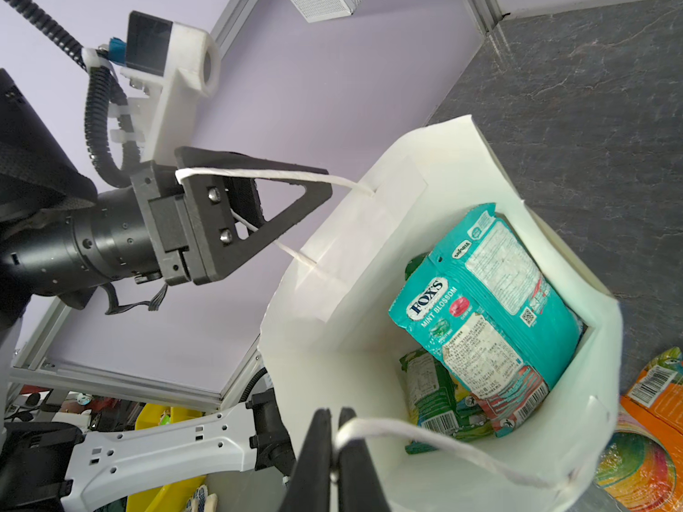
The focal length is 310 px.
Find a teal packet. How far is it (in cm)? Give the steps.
Position in the image: (478, 305)
Endpoints: (443, 364), (542, 275)
Size in the image = √((542 - 443)² + (364 - 275)²) = 133 px
Actual size ≈ 8.2 cm
Depth = focal length · actual size / size in the image = 310 · 8.2 / 133 = 19.1 cm
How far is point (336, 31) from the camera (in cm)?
53.4
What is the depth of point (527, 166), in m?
0.44
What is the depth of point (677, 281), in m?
0.29
